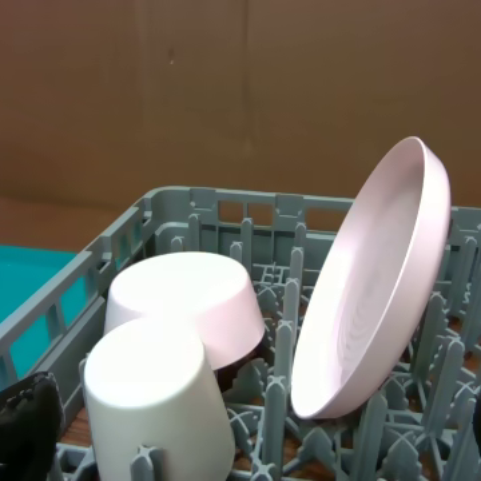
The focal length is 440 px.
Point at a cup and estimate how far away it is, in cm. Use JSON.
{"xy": [156, 400], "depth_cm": 19.1}
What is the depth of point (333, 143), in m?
0.569
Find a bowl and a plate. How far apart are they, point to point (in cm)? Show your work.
Bowl: at (189, 307), depth ≈ 27.9 cm
Plate: at (369, 279), depth ≈ 32.3 cm
Difference in the image plane ≈ 12.7 cm
Depth difference = 32.3 - 27.9 = 4.4 cm
Straight-line distance = sqrt(difference in the image plane^2 + depth difference^2) = sqrt(12.7^2 + 4.4^2) = 13.4 cm
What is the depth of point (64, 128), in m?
0.649
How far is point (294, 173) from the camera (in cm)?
59.6
